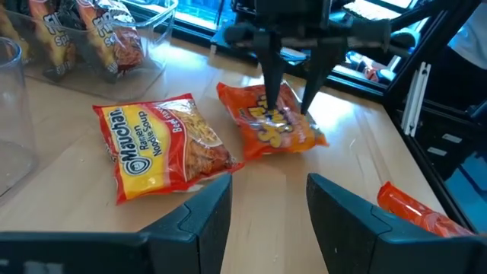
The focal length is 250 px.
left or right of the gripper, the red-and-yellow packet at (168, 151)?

Left.

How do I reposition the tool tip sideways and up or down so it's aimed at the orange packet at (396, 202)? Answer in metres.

Right by 0.12 m, down by 0.07 m.

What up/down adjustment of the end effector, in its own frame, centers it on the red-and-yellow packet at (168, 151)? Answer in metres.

Down by 0.04 m.

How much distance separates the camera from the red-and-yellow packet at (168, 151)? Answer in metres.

About 0.24 m.

